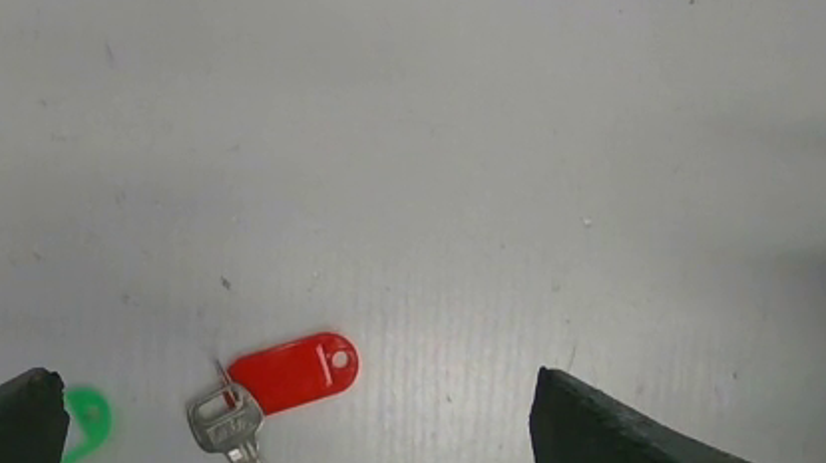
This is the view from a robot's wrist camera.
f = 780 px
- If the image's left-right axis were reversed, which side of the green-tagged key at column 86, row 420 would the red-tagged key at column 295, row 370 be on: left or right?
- left
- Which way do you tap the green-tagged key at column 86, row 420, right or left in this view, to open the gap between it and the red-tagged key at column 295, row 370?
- left
